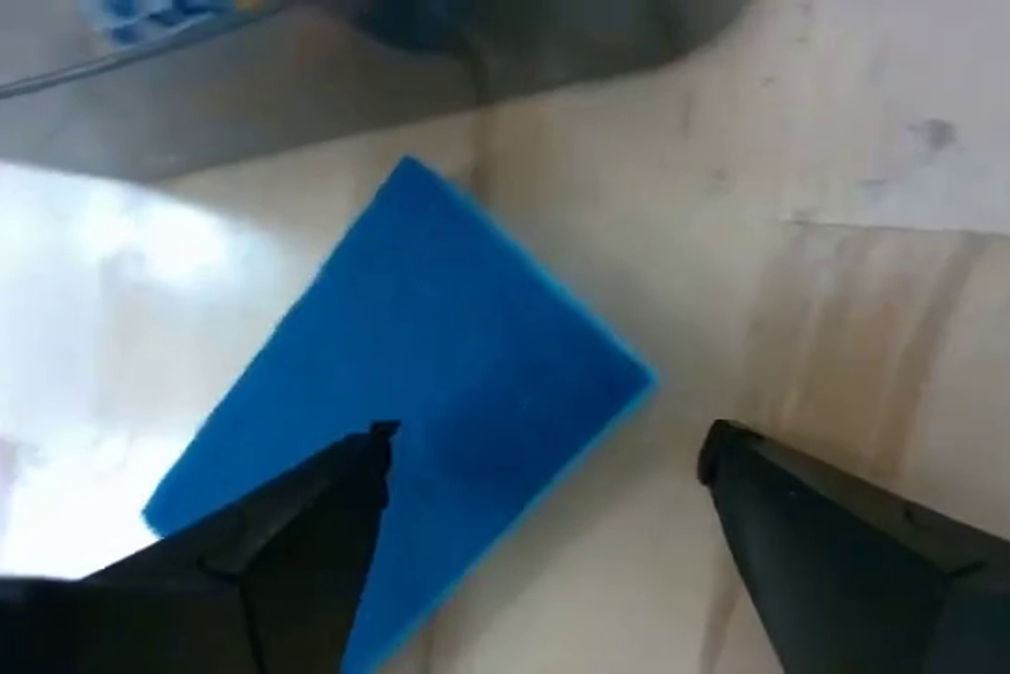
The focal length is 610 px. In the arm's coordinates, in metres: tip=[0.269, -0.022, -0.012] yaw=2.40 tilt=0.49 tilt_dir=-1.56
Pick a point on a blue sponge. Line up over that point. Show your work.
Blue sponge: at (438, 392)
Going straight down, the gripper lands at: (555, 449)
Offset right in the picture: about -0.018 m
Offset up in the picture: about 0.011 m
Picture right, in the arm's axes = (cos(yaw), sin(yaw)) = (cos(2.40), sin(2.40)) = (-0.737, 0.675)
Picture up, in the arm's axes = (-sin(yaw), cos(yaw)) = (-0.675, -0.737)
Move = offset right * picture right + offset up * picture up = -0.018 * (-0.737, 0.675) + 0.011 * (-0.675, -0.737) = (0.006, -0.020) m
Goal = tip + move = (0.269, -0.022) + (0.006, -0.020) = (0.275, -0.042) m
Distance to move = sqrt(0.006^2 + (-0.020)^2) = 0.021 m
Lined up before moving (within 0.02 m)? 0.021 >= 0.02, so no
